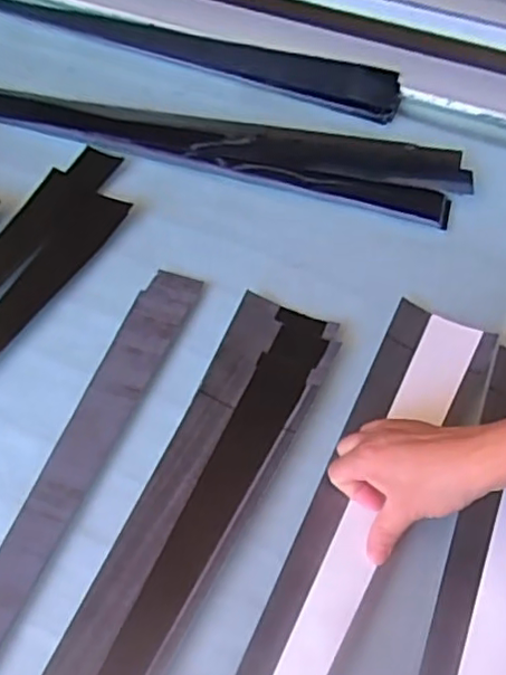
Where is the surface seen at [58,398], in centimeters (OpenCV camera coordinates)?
(-17.2, 5.6, 58.0)

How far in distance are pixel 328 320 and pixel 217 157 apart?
255 mm

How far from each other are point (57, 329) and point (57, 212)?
0.456 ft

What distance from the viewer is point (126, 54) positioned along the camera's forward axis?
0.928 m

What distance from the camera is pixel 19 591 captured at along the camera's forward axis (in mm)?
466

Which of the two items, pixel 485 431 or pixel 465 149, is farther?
pixel 465 149

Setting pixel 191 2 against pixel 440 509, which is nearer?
pixel 440 509

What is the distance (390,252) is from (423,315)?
0.311 feet

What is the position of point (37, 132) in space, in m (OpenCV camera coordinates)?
(-0.248, -0.228, 0.800)

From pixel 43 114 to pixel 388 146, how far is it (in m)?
0.401

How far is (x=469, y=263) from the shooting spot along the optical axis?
28.44 inches

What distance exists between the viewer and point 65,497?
0.513 meters

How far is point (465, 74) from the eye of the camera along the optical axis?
0.903m

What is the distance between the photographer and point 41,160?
2.573ft

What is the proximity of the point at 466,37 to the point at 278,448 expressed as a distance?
0.583 m

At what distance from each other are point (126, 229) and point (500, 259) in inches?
15.39

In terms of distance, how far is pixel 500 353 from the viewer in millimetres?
622

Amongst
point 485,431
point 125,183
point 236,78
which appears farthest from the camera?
point 236,78

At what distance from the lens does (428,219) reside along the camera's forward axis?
0.744 meters

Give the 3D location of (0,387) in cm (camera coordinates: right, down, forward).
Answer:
(-22.5, 4.6, 58.2)

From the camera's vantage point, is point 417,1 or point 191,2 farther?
point 191,2

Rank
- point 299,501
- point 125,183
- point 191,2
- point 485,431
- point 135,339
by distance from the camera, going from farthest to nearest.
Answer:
point 191,2 > point 125,183 > point 135,339 > point 299,501 > point 485,431

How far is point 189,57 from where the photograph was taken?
92.8 centimetres
